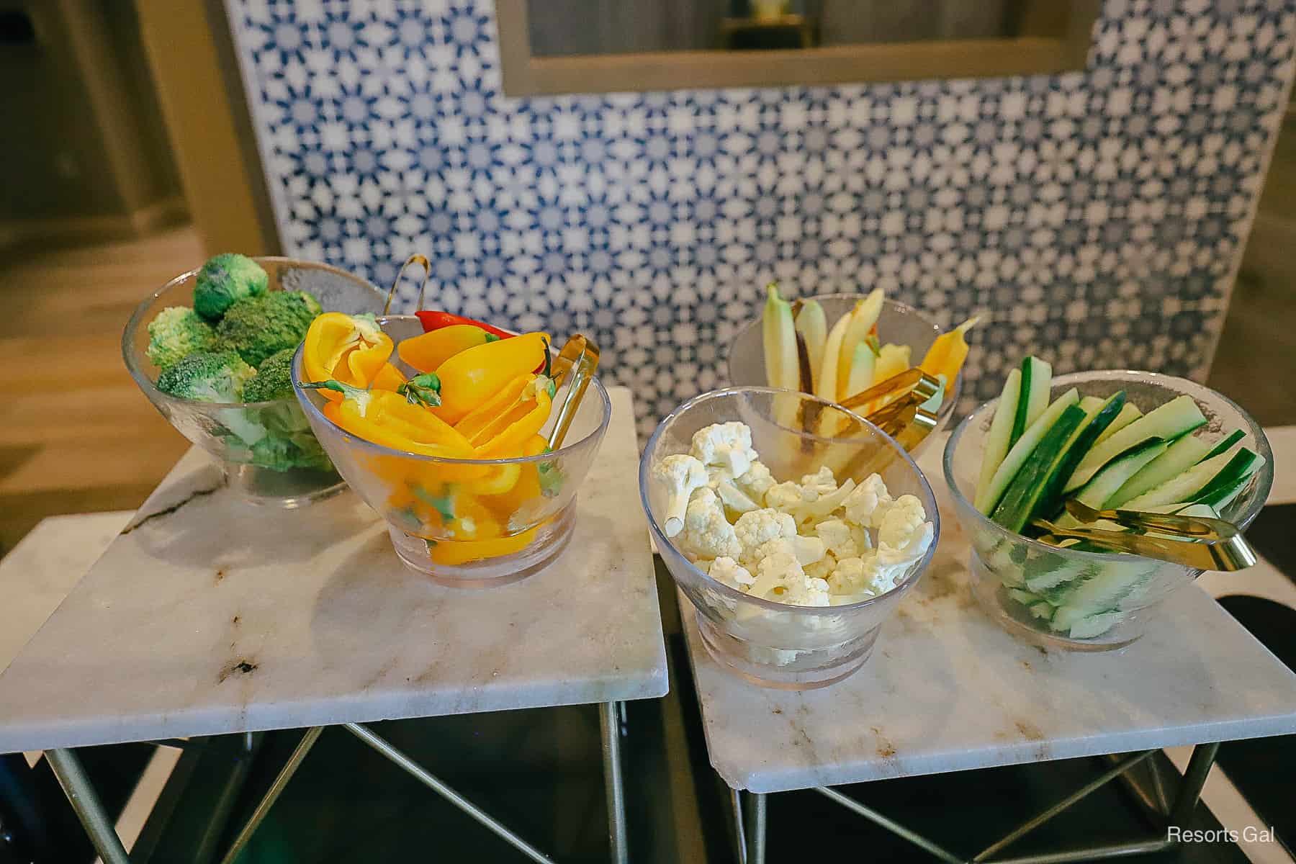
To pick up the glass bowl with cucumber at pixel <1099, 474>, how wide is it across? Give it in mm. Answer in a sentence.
The breadth of the glass bowl with cucumber at pixel <1099, 474> is about 226 millimetres.

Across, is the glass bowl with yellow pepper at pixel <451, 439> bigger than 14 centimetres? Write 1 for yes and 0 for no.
1

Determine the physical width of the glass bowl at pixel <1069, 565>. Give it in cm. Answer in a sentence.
The estimated width of the glass bowl at pixel <1069, 565> is 23.4 centimetres.

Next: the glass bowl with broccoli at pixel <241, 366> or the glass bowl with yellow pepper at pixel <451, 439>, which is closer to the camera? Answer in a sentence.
Between the glass bowl with yellow pepper at pixel <451, 439> and the glass bowl with broccoli at pixel <241, 366>, the nearer to the camera turns out to be the glass bowl with yellow pepper.

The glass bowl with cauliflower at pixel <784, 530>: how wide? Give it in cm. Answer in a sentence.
The glass bowl with cauliflower at pixel <784, 530> is approximately 21.4 centimetres in width.

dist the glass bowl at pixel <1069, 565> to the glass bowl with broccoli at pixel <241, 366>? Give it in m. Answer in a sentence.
The vector from the glass bowl at pixel <1069, 565> to the glass bowl with broccoli at pixel <241, 366> has a length of 0.635 metres.

